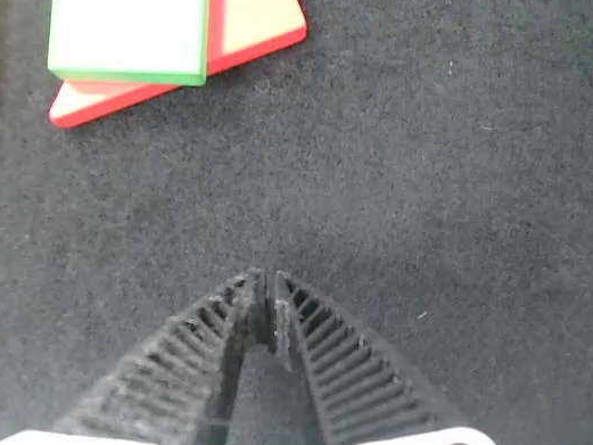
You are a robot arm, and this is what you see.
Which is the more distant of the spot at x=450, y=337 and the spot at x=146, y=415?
The spot at x=450, y=337
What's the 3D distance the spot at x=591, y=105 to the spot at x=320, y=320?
9.7 centimeters
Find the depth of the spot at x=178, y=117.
13.6 centimeters
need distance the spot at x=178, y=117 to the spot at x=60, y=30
3.3 centimeters
